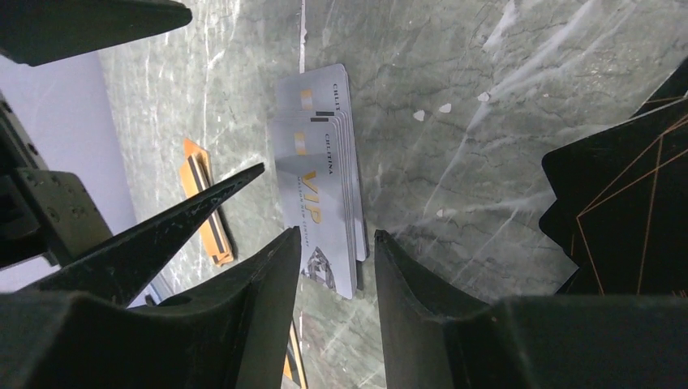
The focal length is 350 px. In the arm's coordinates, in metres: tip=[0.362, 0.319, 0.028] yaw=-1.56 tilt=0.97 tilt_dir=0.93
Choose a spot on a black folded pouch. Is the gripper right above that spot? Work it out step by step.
Black folded pouch: at (625, 211)
Going straight down, the gripper lands at: (362, 227)
Gap right in the image ≈ 0.091 m
Gap up in the image ≈ 0.038 m
Image right, in the arm's axes = (cos(yaw), sin(yaw)) = (cos(-1.56), sin(-1.56)) = (0.011, -1.000)
Image up, in the arm's axes = (-sin(yaw), cos(yaw)) = (1.000, 0.011)
Move = gap right × image right + gap up × image up = 0.091 × (0.011, -1.000) + 0.038 × (1.000, 0.011) = (0.039, -0.091) m
Target = tip + move = (0.362, 0.319) + (0.039, -0.091) = (0.401, 0.228) m
Distance to move = √(0.039² + (-0.091)²) = 0.099 m
Lined up (within 0.02 m)? 0.099 ≥ 0.02, so no
